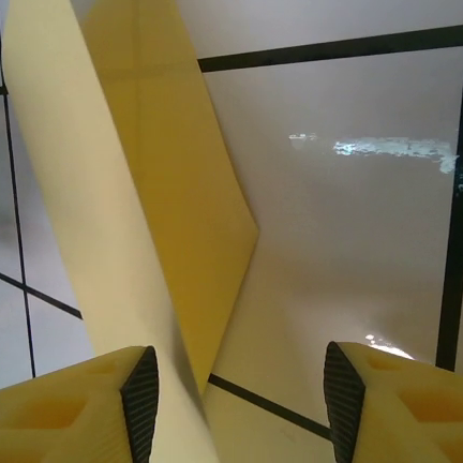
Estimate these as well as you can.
Query: Tell the distance of the fingers tips to the paper at x=170, y=195.
Result: Right now, the paper at x=170, y=195 is 6.3 cm from the gripper tips.
